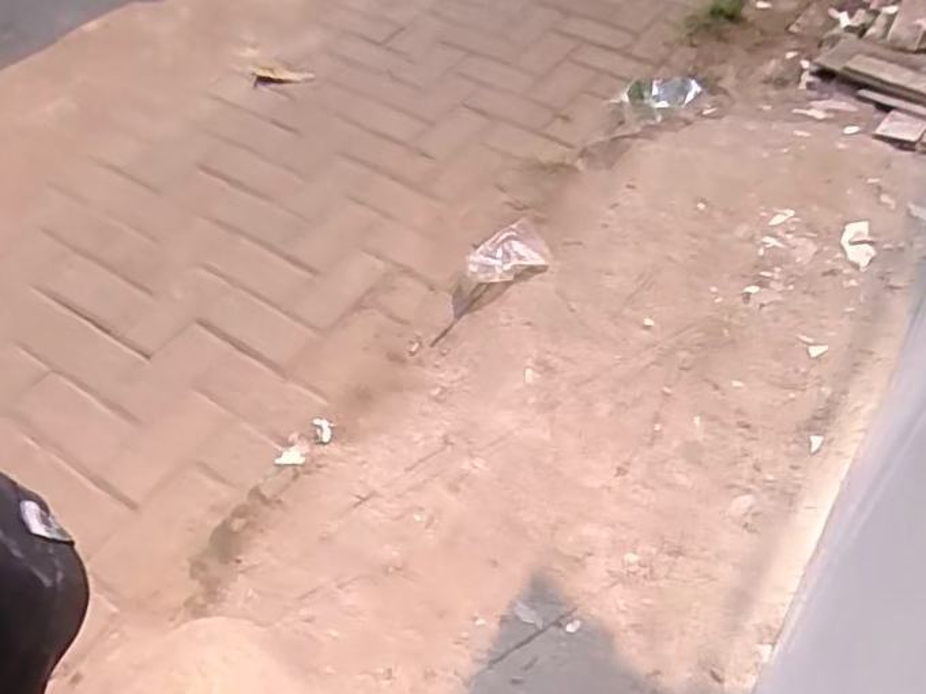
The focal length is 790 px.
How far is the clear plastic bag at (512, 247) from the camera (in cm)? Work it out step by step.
Opposite edges: (465, 276), (542, 238)
Actual size ≈ 16.0 cm
Size in pixels = √((542 - 465)² + (276 - 238)²) = 86 px
Depth = focal length × actual size / size in pixels = 790 × 16.0 / 86 = 147.0 cm
